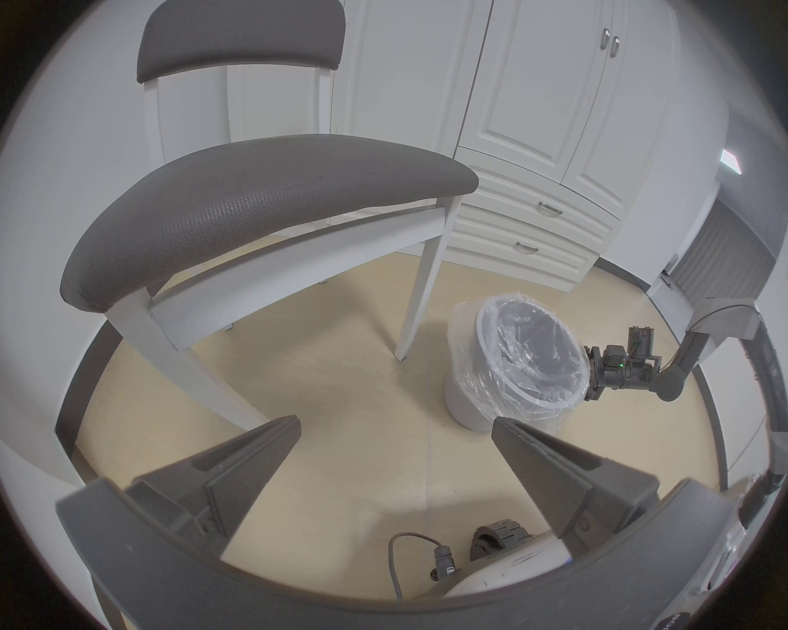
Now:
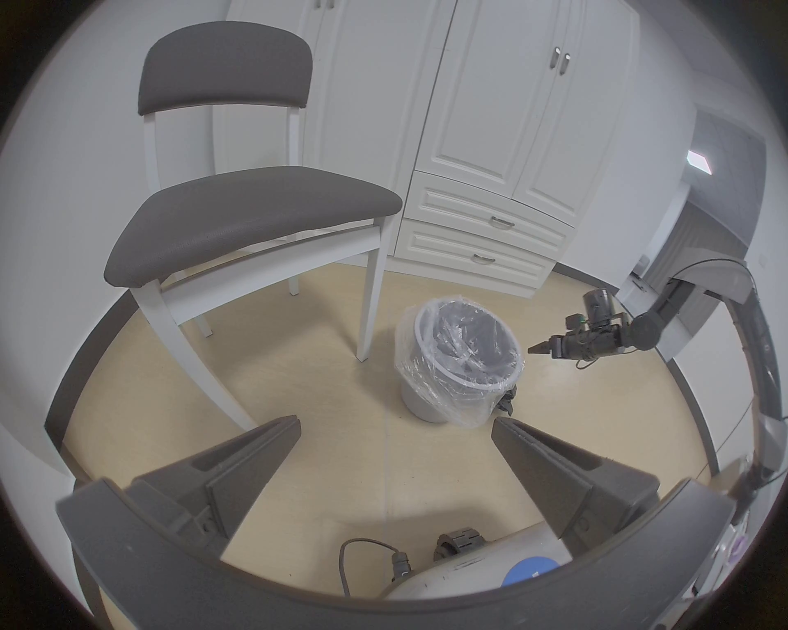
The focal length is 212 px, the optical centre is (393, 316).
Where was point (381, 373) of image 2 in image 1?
[422, 374]
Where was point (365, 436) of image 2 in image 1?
[406, 446]
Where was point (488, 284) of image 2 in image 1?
[528, 274]
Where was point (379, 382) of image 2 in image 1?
[420, 384]
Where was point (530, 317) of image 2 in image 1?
[570, 313]
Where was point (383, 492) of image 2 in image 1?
[424, 507]
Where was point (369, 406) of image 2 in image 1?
[410, 412]
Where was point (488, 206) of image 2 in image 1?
[536, 190]
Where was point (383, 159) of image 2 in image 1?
[423, 133]
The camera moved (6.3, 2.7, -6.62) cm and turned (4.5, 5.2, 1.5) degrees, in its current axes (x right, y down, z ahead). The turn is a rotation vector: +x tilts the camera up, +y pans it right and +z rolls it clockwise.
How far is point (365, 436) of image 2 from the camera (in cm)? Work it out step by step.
Same point in image 1: (406, 446)
Lens distortion: too large to triangulate
Depth ≈ 44.5 cm
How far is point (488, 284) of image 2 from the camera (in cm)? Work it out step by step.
Same point in image 1: (528, 274)
Lens distortion: too large to triangulate
Depth ≈ 100.8 cm
